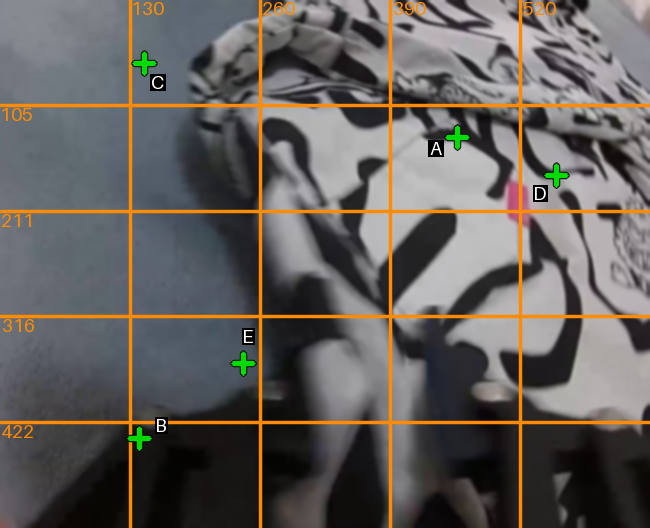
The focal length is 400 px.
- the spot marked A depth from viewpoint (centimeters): 21.7
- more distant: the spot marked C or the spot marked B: spot marked C
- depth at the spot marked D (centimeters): 22.8
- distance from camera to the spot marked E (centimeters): 13.3
